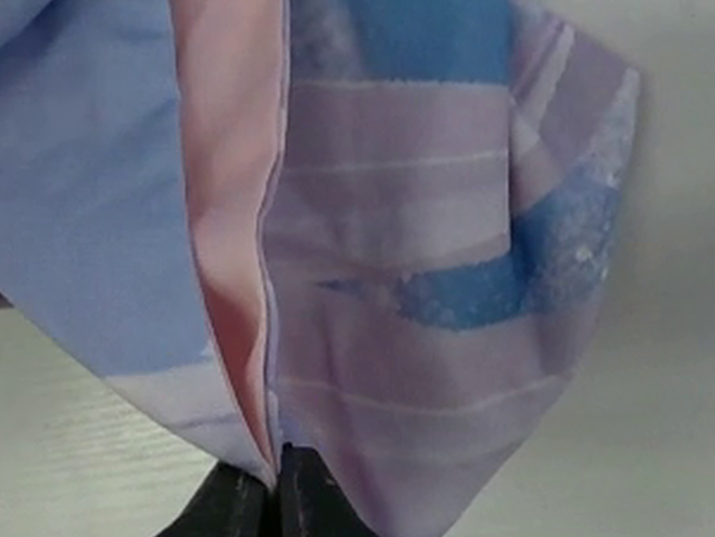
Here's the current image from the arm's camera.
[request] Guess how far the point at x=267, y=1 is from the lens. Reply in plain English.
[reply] The camera is 16.1 cm from the point at x=267, y=1.
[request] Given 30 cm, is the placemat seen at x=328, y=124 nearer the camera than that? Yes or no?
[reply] Yes
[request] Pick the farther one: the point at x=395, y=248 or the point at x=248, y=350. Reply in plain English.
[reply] The point at x=395, y=248.
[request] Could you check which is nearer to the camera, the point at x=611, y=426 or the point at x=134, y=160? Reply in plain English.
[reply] Closer: the point at x=134, y=160
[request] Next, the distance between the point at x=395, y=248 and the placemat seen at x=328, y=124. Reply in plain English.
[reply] It's about 2.6 cm.
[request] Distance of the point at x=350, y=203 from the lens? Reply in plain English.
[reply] Close to 17.2 cm.
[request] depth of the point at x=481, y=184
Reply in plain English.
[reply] 17.6 cm from the camera.
